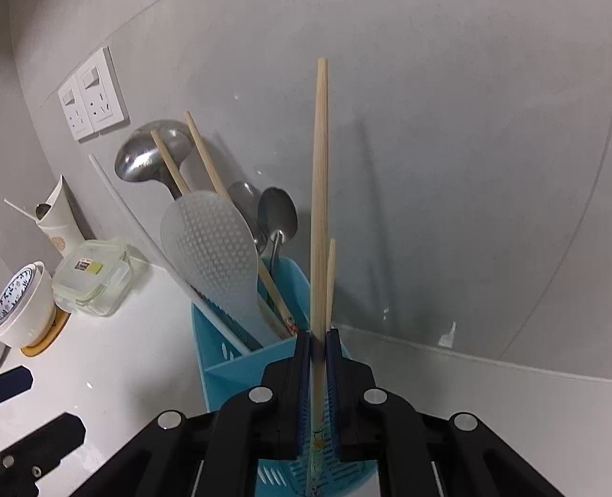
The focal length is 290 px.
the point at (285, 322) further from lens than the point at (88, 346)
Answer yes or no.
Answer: no
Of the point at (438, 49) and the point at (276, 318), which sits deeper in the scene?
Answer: the point at (276, 318)
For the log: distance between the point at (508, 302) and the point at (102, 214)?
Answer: 58.7 centimetres
